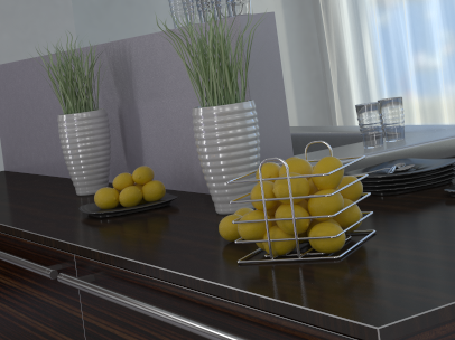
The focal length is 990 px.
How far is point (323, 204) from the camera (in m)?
1.653
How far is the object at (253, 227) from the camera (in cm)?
169.7
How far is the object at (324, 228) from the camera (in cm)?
171.3
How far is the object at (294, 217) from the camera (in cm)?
167.5
